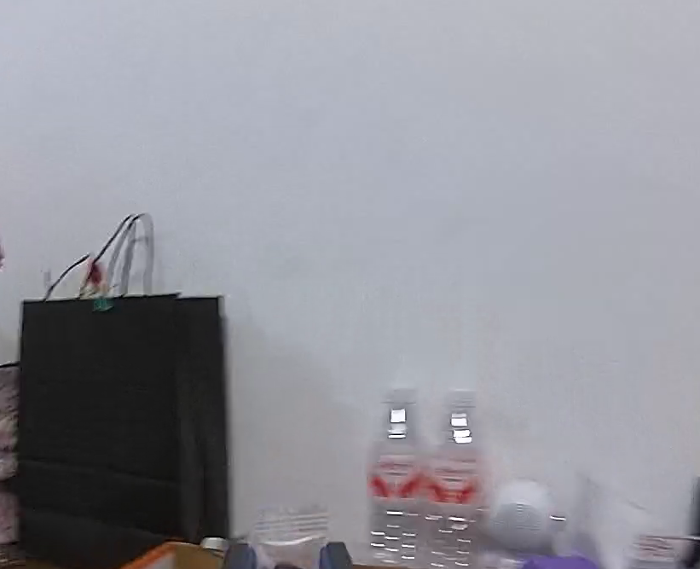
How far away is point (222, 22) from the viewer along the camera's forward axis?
2.644 ft

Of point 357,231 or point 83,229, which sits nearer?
point 357,231

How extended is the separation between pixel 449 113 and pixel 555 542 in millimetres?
501

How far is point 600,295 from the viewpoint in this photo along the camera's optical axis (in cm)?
68.1

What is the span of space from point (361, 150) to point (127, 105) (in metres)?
0.338

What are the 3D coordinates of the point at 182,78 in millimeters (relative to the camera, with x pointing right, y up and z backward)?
(-217, 285, -810)

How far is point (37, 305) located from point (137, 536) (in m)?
0.308

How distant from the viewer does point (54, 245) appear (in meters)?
0.832

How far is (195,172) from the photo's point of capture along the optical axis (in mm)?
794

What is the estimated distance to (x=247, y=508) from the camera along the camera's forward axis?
744 millimetres

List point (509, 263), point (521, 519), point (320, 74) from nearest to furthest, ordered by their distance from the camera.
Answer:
point (521, 519), point (509, 263), point (320, 74)

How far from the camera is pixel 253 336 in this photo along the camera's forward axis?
2.493 feet

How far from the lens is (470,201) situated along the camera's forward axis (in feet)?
2.361

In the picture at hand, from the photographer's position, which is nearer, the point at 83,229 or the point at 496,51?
the point at 496,51

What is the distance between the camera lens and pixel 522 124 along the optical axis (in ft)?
2.347

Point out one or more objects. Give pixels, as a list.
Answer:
- clear bag (290,562)

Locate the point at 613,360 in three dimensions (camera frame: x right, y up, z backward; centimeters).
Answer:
(29.9, -7.5, -67.2)

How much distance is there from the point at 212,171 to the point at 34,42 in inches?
16.44
